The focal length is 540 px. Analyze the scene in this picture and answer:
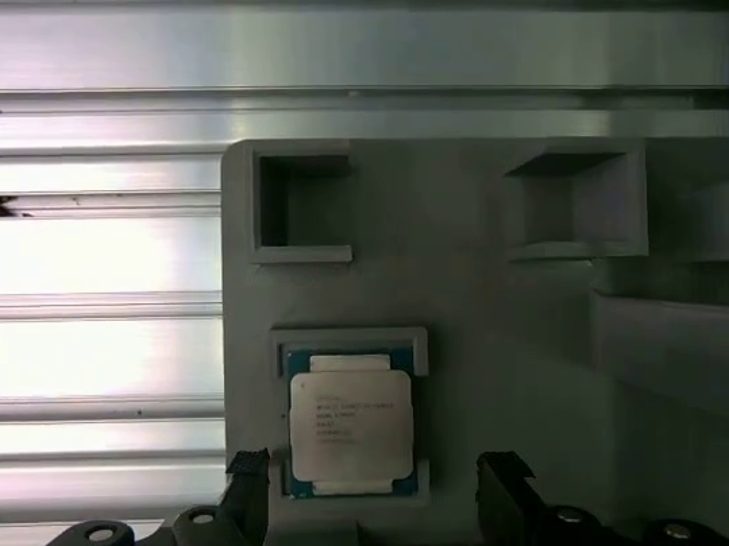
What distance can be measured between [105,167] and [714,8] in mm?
252

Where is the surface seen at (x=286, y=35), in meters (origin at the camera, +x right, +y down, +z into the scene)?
(-0.030, -0.093, 0.205)

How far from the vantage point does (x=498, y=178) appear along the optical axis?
206 millimetres

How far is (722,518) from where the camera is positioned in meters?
0.21

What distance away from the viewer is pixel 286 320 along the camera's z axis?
0.20 metres

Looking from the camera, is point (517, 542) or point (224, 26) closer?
point (517, 542)

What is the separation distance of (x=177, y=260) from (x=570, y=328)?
0.505 ft

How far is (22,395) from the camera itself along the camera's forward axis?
20.2cm

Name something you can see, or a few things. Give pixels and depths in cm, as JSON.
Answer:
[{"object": "grey holder", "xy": [451, 283], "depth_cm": 20.5}]

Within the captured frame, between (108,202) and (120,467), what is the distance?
4.07 inches

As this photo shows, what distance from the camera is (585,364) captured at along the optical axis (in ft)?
0.69

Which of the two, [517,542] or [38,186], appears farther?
[38,186]

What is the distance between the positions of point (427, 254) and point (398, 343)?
0.04m

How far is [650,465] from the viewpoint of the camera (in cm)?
21.2

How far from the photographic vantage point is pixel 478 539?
0.682ft

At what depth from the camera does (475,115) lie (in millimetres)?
210

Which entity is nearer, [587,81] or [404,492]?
[404,492]

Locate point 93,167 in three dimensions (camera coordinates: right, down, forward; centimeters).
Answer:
(-10.5, -4.1, 20.2)
